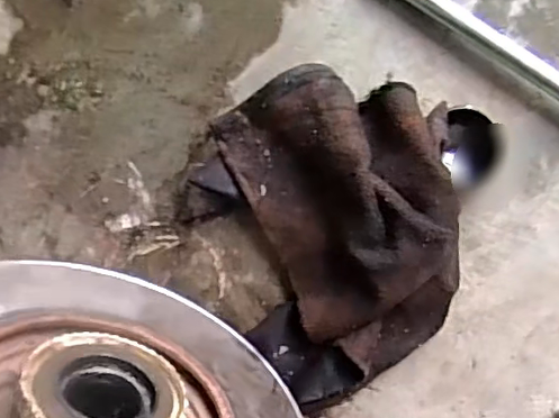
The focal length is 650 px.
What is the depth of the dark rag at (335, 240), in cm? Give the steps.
Edge pixels: (255, 91), (428, 340)
Real size: about 20.6 cm
Size in pixels = sqrt((428 - 255)^2 + (340 - 91)^2) = 303 px
Distance from the camera = focal length * real size / size in pixels = 650 * 20.6 / 303 = 44.2 cm
